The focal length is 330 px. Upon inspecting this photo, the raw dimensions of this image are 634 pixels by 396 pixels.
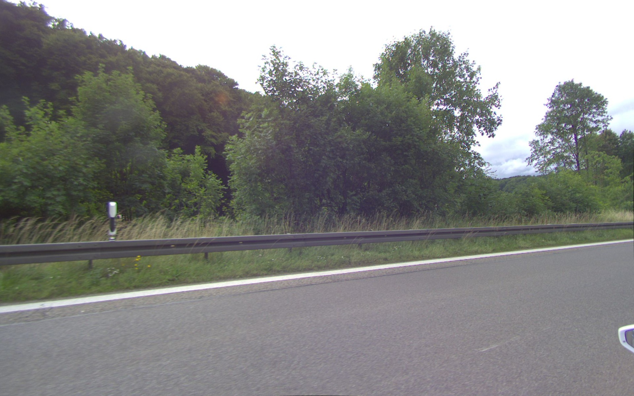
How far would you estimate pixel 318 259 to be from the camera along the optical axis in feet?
24.6

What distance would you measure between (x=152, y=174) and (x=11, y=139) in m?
4.13

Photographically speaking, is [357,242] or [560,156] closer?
[357,242]

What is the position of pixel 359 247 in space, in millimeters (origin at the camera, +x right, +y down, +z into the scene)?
(1078, 1232, 8728)

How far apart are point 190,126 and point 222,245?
52.5m

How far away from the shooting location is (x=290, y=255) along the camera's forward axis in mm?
7556

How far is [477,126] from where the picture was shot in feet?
68.6

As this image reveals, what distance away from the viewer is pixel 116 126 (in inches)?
474

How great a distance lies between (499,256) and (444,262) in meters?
2.14

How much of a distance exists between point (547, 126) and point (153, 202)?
177 ft

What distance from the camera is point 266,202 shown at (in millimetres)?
9847

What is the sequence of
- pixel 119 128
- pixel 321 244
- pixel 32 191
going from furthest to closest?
1. pixel 119 128
2. pixel 32 191
3. pixel 321 244

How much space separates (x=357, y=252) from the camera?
319 inches

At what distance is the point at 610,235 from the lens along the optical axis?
1474 cm

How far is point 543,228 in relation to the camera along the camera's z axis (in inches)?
505

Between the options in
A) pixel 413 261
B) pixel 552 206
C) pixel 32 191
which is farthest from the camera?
pixel 552 206

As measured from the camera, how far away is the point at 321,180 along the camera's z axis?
10.5 meters

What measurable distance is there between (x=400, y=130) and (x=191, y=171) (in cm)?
1018

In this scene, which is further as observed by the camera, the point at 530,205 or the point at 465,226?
the point at 530,205

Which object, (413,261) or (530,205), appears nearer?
(413,261)

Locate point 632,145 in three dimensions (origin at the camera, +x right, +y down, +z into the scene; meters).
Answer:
(76.18, -12.87, 79.19)

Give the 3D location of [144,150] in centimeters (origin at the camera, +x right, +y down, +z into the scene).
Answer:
(-653, -180, 1212)

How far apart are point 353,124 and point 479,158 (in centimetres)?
1227
